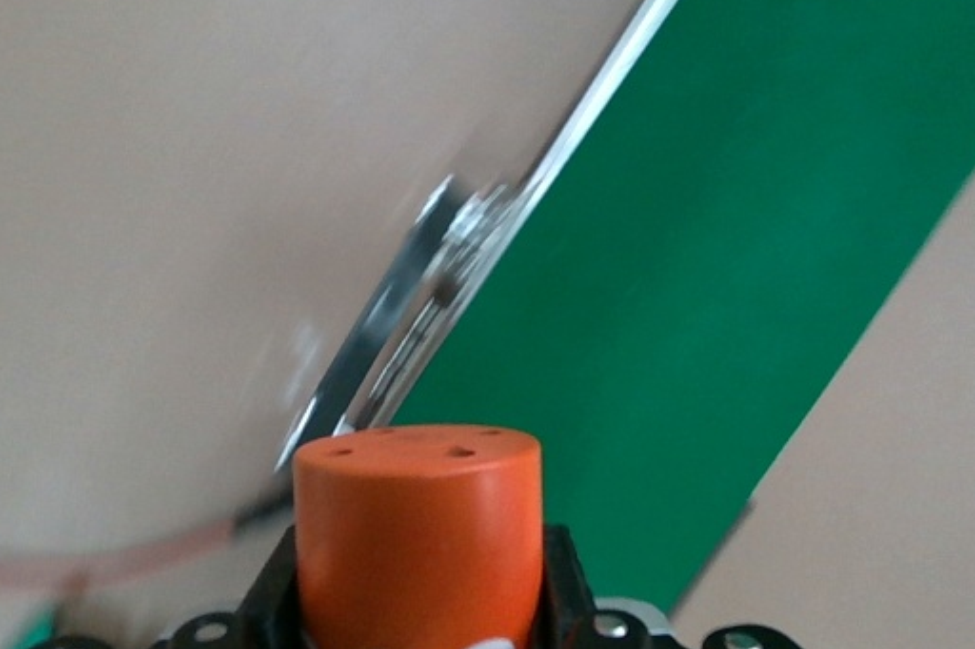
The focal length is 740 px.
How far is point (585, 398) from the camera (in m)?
0.28
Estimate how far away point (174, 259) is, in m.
0.31
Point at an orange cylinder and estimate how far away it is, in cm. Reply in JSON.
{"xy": [417, 552], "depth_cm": 11.1}
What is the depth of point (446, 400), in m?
0.28
